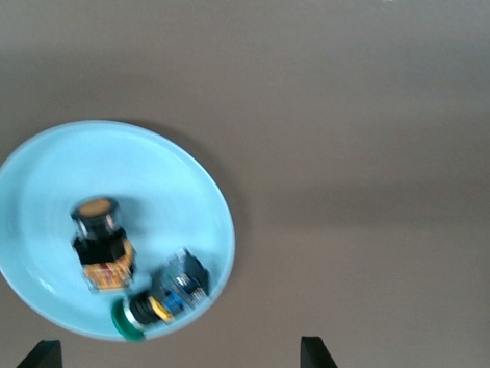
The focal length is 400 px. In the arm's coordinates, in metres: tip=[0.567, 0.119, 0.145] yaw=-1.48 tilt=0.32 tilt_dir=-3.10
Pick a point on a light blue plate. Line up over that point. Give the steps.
Light blue plate: at (175, 209)
Where the gripper would land: (198, 195)
Offset right in the picture ~ -0.018 m
Offset up in the picture ~ -0.012 m
Picture right, in the arm's axes = (cos(yaw), sin(yaw)) = (cos(-1.48), sin(-1.48)) = (0.091, -0.996)
Picture up, in the arm's axes = (-sin(yaw), cos(yaw)) = (0.996, 0.091)
Move = offset right * picture right + offset up * picture up = -0.018 * (0.091, -0.996) + (-0.012) * (0.996, 0.091) = (-0.014, 0.017) m
Target = tip + move = (0.567, 0.119) + (-0.014, 0.017) = (0.553, 0.136) m
Length of the move = sqrt((-0.014)**2 + 0.017**2) = 0.022 m
Lined up before moving (within 0.02 m)? 0.022 >= 0.02, so no
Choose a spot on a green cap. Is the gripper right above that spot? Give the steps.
Green cap: at (126, 328)
Where the gripper would land: (198, 195)
Offset right in the picture ~ -0.059 m
Offset up in the picture ~ -0.103 m
Picture right, in the arm's axes = (cos(yaw), sin(yaw)) = (cos(-1.48), sin(-1.48)) = (0.091, -0.996)
Picture up, in the arm's axes = (-sin(yaw), cos(yaw)) = (0.996, 0.091)
Move = offset right * picture right + offset up * picture up = -0.059 * (0.091, -0.996) + (-0.103) * (0.996, 0.091) = (-0.108, 0.049) m
Target = tip + move = (0.567, 0.119) + (-0.108, 0.049) = (0.459, 0.168) m
Length of the move = sqrt((-0.108)**2 + 0.049**2) = 0.119 m
Lined up (within 0.02 m)? 0.119 >= 0.02, so no
